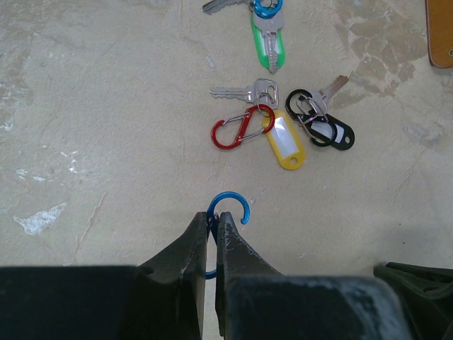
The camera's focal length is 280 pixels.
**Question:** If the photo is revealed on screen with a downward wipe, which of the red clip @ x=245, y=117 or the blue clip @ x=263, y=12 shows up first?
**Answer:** the blue clip

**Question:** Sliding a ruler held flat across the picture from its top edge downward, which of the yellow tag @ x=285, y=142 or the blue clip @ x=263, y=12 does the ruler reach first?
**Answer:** the blue clip

